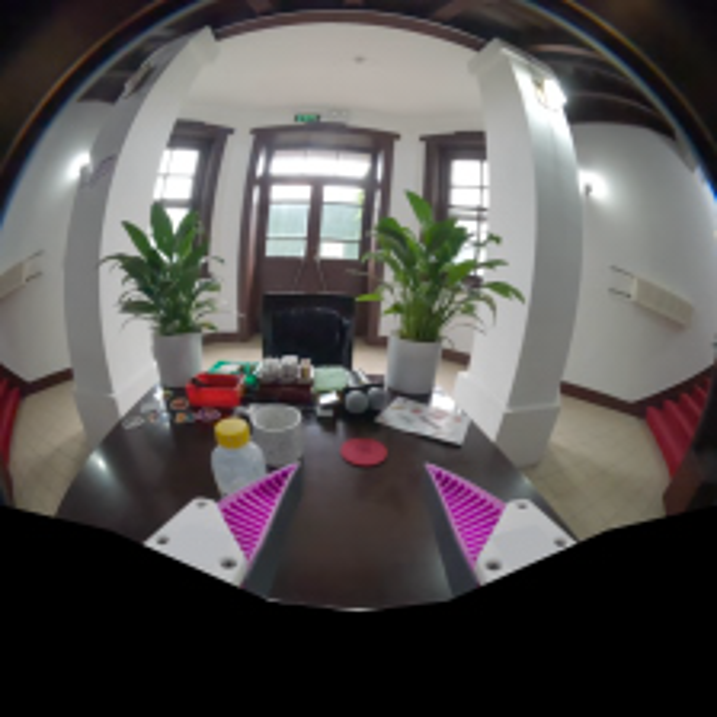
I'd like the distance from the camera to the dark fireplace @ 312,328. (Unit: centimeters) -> 115.5 cm
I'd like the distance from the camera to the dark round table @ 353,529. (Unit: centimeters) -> 33.9 cm
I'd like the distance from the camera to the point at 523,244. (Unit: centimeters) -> 110.2 cm
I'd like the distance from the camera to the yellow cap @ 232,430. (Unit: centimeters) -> 27.6 cm
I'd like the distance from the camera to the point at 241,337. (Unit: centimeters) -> 345.8 cm
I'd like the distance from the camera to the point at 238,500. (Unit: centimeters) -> 10.1 cm
